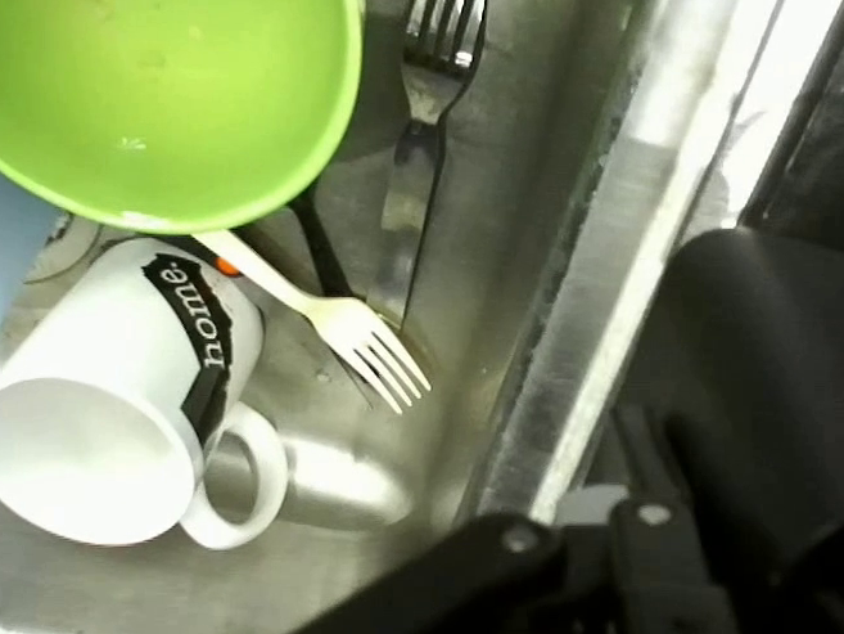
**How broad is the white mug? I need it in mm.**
129 mm

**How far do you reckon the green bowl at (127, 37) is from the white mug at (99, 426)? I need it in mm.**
145 mm

